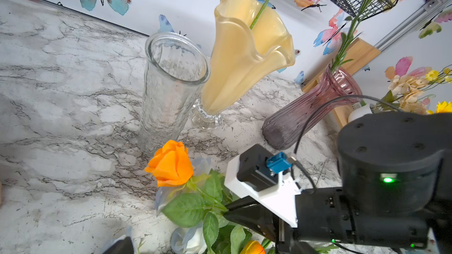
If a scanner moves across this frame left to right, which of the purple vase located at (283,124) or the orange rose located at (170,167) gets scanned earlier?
the orange rose
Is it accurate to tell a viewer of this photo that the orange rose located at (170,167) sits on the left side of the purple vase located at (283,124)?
yes
